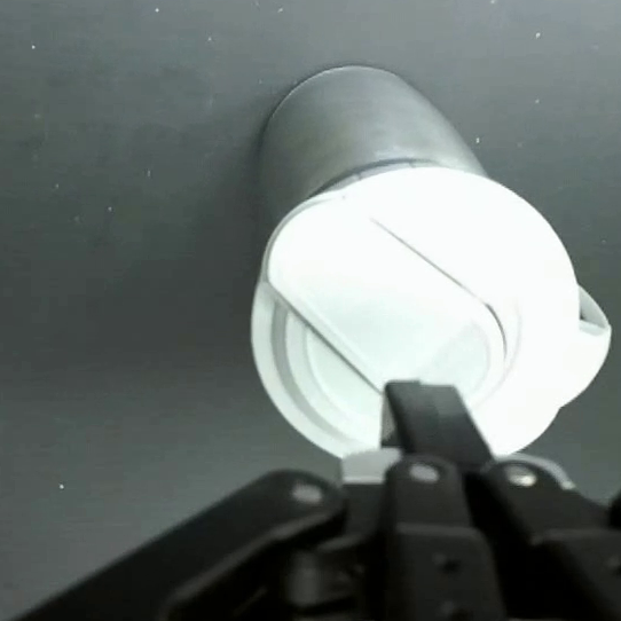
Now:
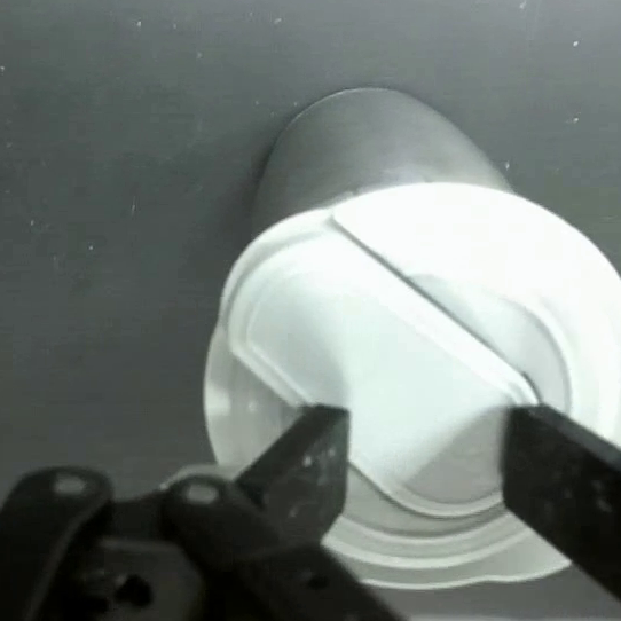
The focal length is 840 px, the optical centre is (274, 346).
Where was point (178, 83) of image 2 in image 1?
[190, 63]
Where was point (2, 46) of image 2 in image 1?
[33, 28]
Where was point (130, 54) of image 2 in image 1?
[148, 37]
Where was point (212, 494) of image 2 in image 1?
on the gripper
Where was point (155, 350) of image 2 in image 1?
[166, 300]
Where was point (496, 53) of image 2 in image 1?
[469, 42]
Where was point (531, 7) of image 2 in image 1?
[499, 2]
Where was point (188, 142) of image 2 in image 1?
[198, 116]
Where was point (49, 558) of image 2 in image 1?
on the gripper
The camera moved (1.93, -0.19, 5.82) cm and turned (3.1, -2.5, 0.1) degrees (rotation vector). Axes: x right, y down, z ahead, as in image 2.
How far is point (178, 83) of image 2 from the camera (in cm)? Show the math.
In image 1: (190, 63)
Lens distortion: small
With the camera's turn undone = (190, 63) rotated by (-3.1, 2.5, -0.1) degrees = (228, 114)
Parallax in x = 228 - 178 = 50 px
Pixels from centre = 228 - 274 = -46 px
Depth = (focal length * move right - pixels from centre * move ahead) / parallax = (840 * 1.93 - (-46) * 5.82) / 50 = (1621.2 - (-267.72)) / 50 = 1888.92 / 50 = 37.8 cm
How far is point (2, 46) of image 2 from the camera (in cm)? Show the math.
In image 1: (33, 28)
Lens distortion: small
With the camera's turn undone = (33, 28) rotated by (-3.1, 2.5, -0.1) degrees = (76, 83)
Parallax in x = 76 - 2 = 74 px
Pixels from centre = 76 - 274 = -198 px
Depth = (focal length * move right - pixels from centre * move ahead) / parallax = (840 * 1.93 - (-198) * 5.82) / 74 = (1621.2 - (-1152.36)) / 74 = 2773.56 / 74 = 37.5 cm
